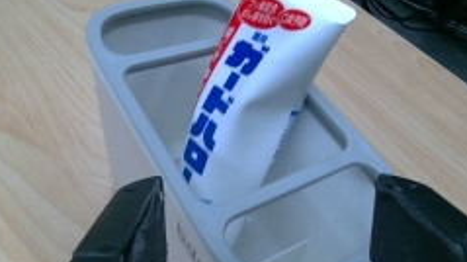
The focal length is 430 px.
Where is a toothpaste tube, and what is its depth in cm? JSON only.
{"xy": [290, 20], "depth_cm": 14.2}
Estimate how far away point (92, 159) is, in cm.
27.6
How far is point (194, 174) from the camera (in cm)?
17.0
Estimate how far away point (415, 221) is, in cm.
8.0
